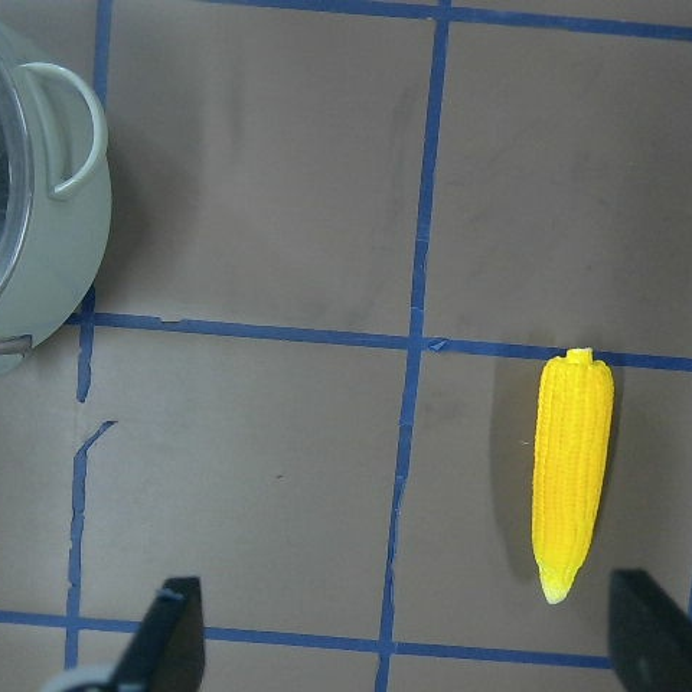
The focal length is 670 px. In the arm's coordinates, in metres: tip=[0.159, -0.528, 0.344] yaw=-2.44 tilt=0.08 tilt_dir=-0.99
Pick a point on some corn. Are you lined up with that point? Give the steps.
Corn: pixel (577, 388)
Going straight down, the gripper lands at: (368, 413)
Gap right in the image: about 0.141 m
Gap up in the image: about 0.020 m
Image right, in the arm's axes = (cos(yaw), sin(yaw)) = (cos(-2.44), sin(-2.44)) = (-0.764, -0.645)
Image up, in the arm's axes = (-sin(yaw), cos(yaw)) = (0.645, -0.764)
Move = gap right * image right + gap up * image up = 0.141 * (-0.764, -0.645) + 0.020 * (0.645, -0.764) = (-0.095, -0.106) m
Goal = tip + move = (0.159, -0.528) + (-0.095, -0.106) = (0.064, -0.634) m
Length of the move = sqrt((-0.095)^2 + (-0.106)^2) = 0.142 m
Lined up (within 0.02 m)? 0.142 >= 0.02, so no
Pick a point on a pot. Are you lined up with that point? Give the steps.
Pot: pixel (33, 248)
Going straight down, the gripper lands at: (368, 413)
Gap right in the image: about -0.184 m
Gap up in the image: about 0.111 m
Image right, in the arm's axes = (cos(yaw), sin(yaw)) = (cos(-2.44), sin(-2.44)) = (-0.764, -0.645)
Image up, in the arm's axes = (-sin(yaw), cos(yaw)) = (0.645, -0.764)
Move = gap right * image right + gap up * image up = -0.184 * (-0.764, -0.645) + 0.111 * (0.645, -0.764) = (0.212, 0.034) m
Goal = tip + move = (0.159, -0.528) + (0.212, 0.034) = (0.371, -0.494) m
Length of the move = sqrt(0.212^2 + 0.034^2) = 0.215 m
Lined up (within 0.02 m)? 0.215 >= 0.02, so no
